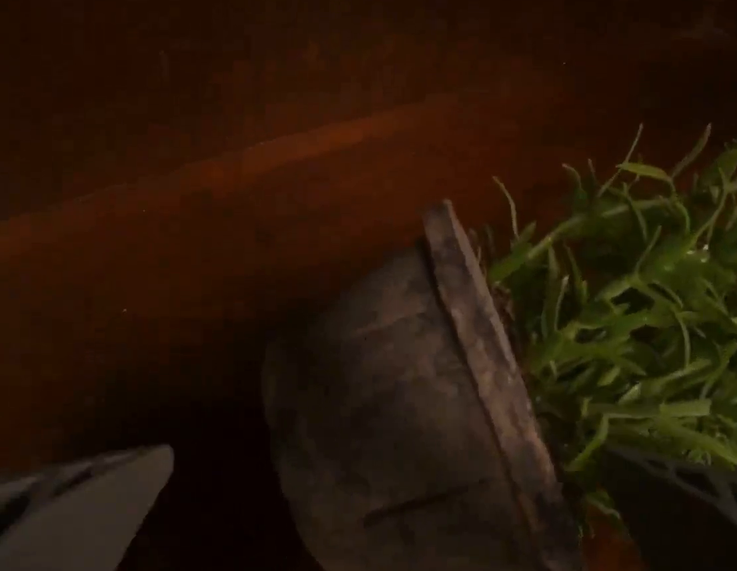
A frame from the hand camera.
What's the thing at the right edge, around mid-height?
green grass-like plant
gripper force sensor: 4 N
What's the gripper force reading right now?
4 N
The point at (411,449) closer than the point at (714,107)?
Yes.
How much distance lies between the point at (405,69) and the point at (411,449), point to point? A rough figure will do.
The segment joining the point at (405,69) and the point at (411,449) has a length of 0.26 metres.
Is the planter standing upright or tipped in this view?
It appears tipped on its side in this view, with its rim facing right.
Which one is more in the foreground, the point at (33,289) or the pot located at (405,431)?
Looking at the point at (33,289) and the pot located at (405,431), the camera sits closer to the pot located at (405,431).
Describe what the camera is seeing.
A dim close-up of a rough grey pot with a green leafy plant, against a dark reddish-brown surface, with pale gripper fingers at the lower edges.
Give the depth of the point at (277,110) relative to the camera. A rough figure will do.
The estimated depth of the point at (277,110) from the camera is 0.30 metres.
